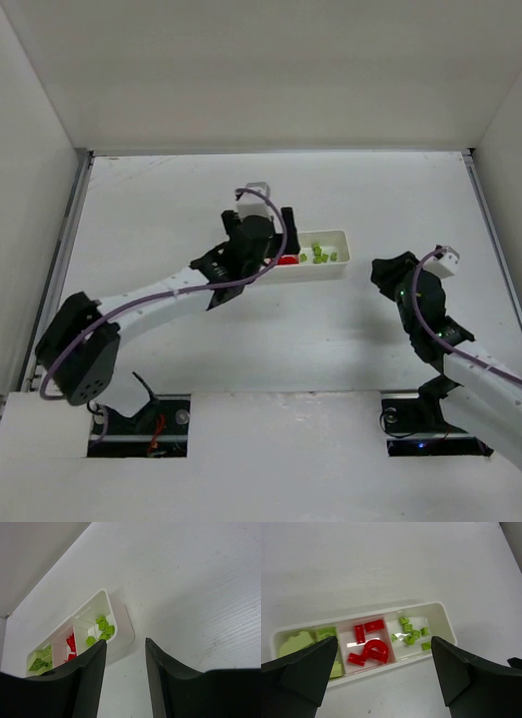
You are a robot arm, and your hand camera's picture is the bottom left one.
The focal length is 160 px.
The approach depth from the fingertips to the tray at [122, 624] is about 0.08 meters.
